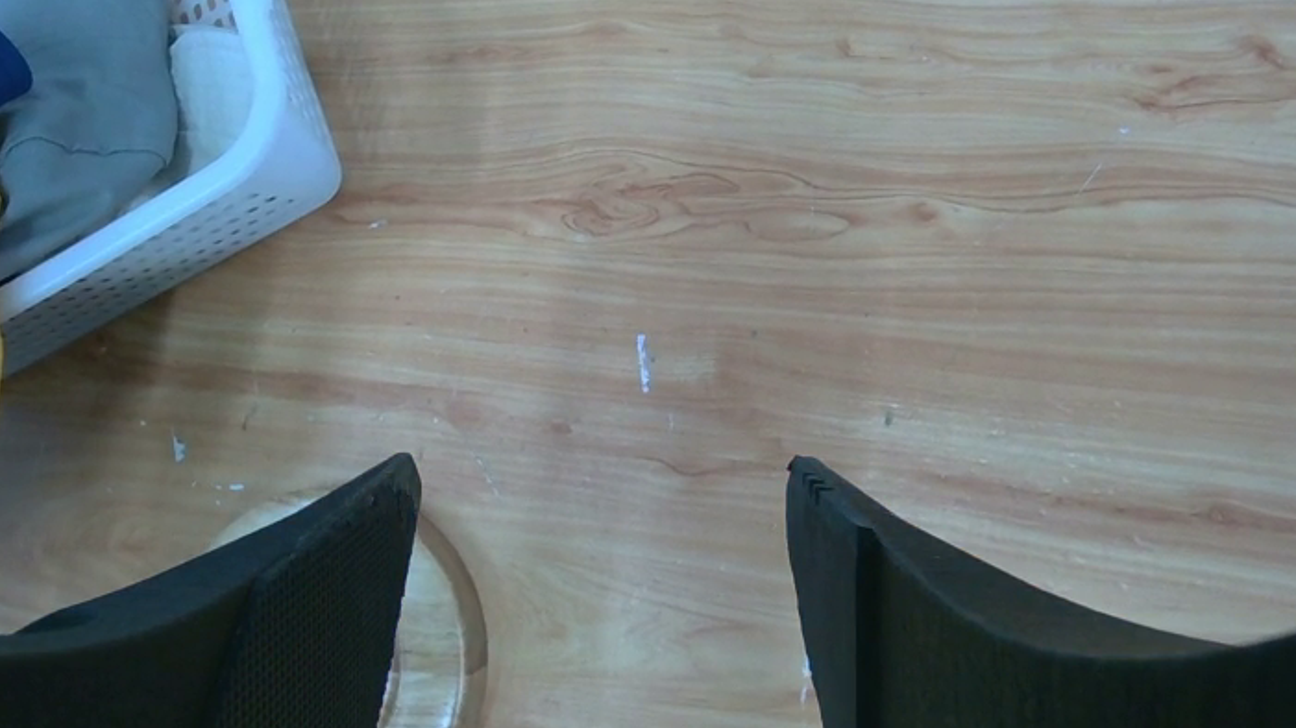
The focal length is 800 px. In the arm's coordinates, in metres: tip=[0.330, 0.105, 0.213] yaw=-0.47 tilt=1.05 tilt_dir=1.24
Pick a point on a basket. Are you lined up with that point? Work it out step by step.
Basket: at (259, 209)
Where the gripper would land if lowered vertically: (732, 491)
Error right in the image ≈ -0.208 m
Error up in the image ≈ 0.129 m
Image right, in the arm's axes = (cos(yaw), sin(yaw)) = (cos(-0.47), sin(-0.47)) = (0.892, -0.453)
Image up, in the arm's axes = (-sin(yaw), cos(yaw)) = (0.453, 0.892)
Move = error right * image right + error up * image up = -0.208 * (0.892, -0.453) + 0.129 * (0.453, 0.892) = (-0.127, 0.209) m
New position = tip + move = (0.330, 0.105) + (-0.127, 0.209) = (0.203, 0.314) m
Distance to move = sqrt((-0.127)^2 + 0.209^2) = 0.245 m
Lined up (within 0.02 m)? 0.245 >= 0.02, so no
